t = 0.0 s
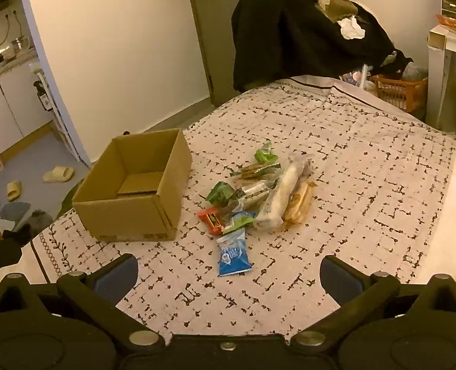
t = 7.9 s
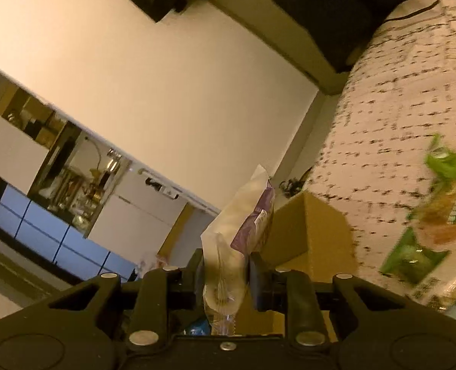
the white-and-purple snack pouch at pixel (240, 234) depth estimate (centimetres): 12.6
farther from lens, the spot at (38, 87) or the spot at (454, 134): spot at (38, 87)
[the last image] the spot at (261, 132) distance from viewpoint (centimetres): 141.9
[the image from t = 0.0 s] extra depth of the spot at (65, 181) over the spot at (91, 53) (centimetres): 23.8
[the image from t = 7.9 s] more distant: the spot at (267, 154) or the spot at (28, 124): spot at (28, 124)
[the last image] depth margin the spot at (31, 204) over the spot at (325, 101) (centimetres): 91.5
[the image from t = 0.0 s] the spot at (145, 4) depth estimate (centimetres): 125.5
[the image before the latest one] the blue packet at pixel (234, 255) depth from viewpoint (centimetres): 35.6
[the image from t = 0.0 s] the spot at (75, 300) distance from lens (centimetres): 6.7
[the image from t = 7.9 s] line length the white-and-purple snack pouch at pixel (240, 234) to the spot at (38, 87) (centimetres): 135.2
